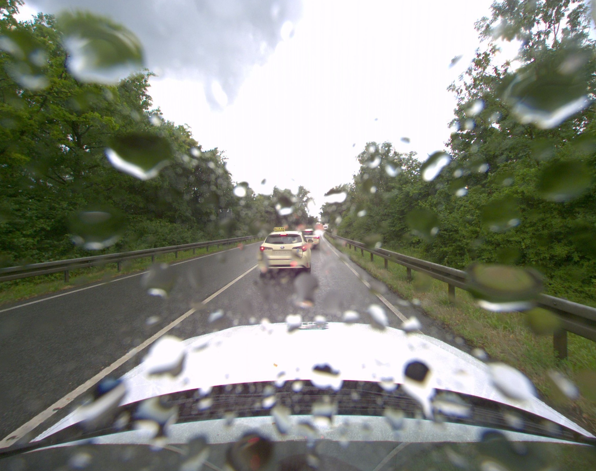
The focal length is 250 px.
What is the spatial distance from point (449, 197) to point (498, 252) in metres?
4.82

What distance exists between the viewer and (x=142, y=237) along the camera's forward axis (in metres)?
15.2

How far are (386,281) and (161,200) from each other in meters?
19.8

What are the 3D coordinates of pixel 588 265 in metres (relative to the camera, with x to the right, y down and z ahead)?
(6.75, 0.69, 5.70)

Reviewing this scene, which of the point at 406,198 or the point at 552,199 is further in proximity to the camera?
the point at 406,198

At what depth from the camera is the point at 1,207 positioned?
7.93 meters

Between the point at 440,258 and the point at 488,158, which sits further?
the point at 488,158

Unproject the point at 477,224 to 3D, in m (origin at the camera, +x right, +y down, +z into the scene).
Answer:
(6.27, -0.40, 8.62)

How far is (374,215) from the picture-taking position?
78.2ft

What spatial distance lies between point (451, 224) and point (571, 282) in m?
4.35

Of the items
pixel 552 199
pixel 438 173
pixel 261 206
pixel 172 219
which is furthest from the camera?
pixel 261 206

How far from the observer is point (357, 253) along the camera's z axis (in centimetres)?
1342

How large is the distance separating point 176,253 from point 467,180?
16328mm

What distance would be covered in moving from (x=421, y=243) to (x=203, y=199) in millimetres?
23153

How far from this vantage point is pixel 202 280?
7.91 m

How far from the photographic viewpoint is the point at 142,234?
50.4 ft

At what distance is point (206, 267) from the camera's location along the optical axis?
34.0 feet

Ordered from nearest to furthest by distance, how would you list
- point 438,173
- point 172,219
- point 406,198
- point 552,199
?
point 552,199 → point 438,173 → point 406,198 → point 172,219

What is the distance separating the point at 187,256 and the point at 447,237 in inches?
521

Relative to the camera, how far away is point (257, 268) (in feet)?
32.1

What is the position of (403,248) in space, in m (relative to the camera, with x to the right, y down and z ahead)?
(6.38, 0.78, 15.01)

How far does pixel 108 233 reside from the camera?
13260 mm

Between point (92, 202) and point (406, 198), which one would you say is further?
point (406, 198)
